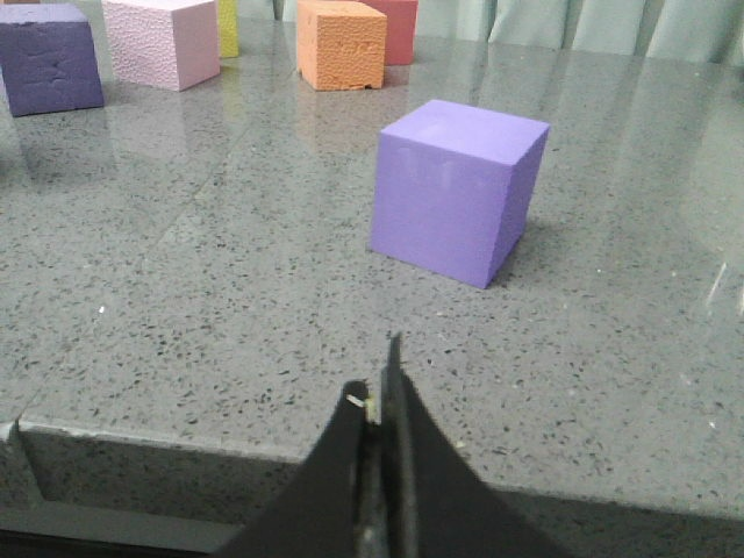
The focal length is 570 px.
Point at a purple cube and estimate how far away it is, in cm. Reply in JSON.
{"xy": [456, 190], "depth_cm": 23.8}
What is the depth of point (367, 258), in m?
0.27
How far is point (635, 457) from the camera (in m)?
0.18
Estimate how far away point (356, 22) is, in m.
0.46
